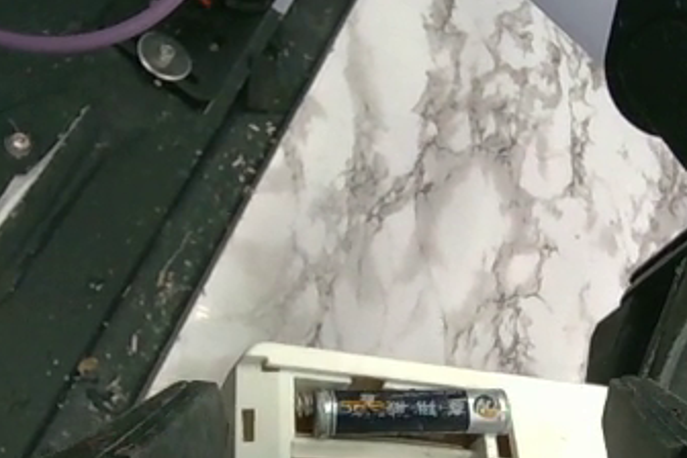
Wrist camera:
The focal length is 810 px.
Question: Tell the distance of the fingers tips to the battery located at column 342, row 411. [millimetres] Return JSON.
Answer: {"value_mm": 21}

